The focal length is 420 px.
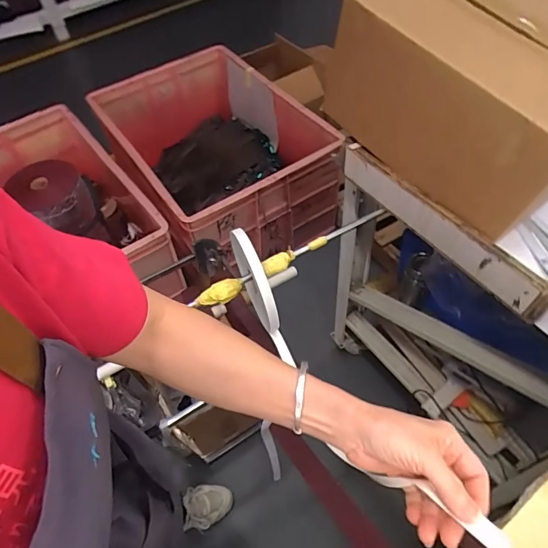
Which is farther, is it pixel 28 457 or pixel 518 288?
pixel 518 288

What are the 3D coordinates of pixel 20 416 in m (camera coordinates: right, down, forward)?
(-0.148, 0.083, 0.245)

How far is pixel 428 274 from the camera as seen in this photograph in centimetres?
99.4

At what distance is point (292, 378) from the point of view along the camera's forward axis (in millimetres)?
357

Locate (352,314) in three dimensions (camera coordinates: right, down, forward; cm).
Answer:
(23.3, 11.9, 124.7)

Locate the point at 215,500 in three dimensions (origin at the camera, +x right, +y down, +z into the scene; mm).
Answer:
(-158, 616, 1148)

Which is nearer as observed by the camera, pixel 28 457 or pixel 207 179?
pixel 28 457

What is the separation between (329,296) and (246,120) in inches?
34.49

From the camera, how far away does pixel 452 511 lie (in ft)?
1.005

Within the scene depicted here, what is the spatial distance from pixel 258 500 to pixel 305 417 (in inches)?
38.70

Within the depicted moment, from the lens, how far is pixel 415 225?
2.162 feet

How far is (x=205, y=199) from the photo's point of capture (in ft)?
5.860

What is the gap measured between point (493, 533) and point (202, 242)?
0.893m

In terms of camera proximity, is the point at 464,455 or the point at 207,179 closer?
the point at 464,455

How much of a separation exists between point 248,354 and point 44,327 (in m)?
0.160

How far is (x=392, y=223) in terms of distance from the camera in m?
1.598

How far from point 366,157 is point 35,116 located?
1.456m

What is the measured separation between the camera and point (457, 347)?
2.759 ft

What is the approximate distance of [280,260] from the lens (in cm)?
66.0

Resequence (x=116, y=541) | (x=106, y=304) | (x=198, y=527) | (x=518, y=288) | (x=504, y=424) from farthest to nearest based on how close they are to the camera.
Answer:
(x=198, y=527) > (x=504, y=424) > (x=518, y=288) > (x=116, y=541) > (x=106, y=304)

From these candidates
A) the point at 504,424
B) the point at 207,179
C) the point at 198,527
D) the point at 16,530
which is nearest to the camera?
the point at 16,530

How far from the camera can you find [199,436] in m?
1.241

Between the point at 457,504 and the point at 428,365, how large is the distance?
0.843 meters
